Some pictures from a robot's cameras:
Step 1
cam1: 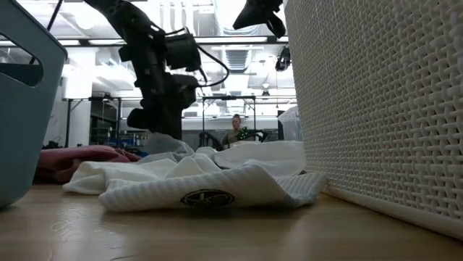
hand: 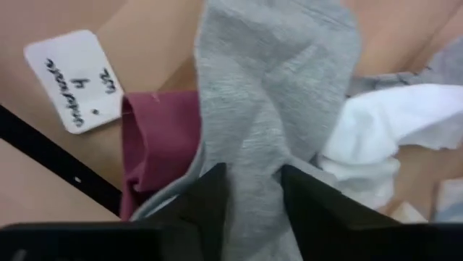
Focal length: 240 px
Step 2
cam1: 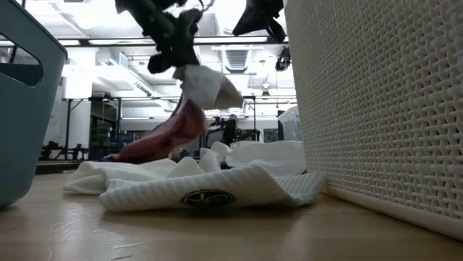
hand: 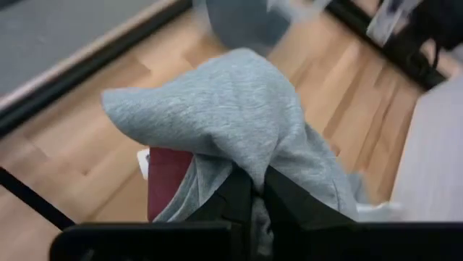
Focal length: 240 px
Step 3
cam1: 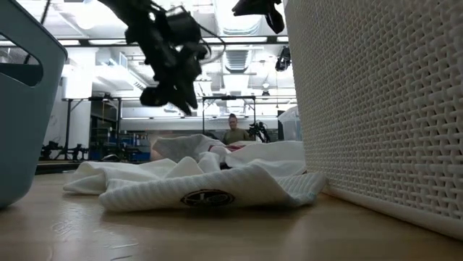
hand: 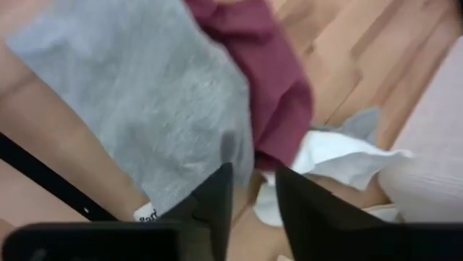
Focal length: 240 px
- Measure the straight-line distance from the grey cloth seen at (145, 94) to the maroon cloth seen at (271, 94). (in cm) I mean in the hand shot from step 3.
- They're about 10.1 centimetres apart.
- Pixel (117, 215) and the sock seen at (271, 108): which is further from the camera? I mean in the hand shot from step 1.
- Pixel (117, 215) sits farther back.
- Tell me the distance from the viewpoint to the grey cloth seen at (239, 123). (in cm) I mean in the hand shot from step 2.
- 9.0 centimetres or so.
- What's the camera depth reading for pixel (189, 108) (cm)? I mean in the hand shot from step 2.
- I'd say 8.8 centimetres.
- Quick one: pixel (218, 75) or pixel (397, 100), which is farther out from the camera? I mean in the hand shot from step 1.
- I think pixel (397, 100).
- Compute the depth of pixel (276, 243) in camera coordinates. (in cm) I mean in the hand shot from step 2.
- Around 7.9 centimetres.
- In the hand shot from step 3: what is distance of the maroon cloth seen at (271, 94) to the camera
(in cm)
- Roughly 19.8 centimetres.
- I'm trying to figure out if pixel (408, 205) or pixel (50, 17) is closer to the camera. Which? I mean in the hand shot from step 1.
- Pixel (50, 17) is nearer.
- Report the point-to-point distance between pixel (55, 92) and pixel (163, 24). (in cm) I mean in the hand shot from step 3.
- It's about 9.7 centimetres.
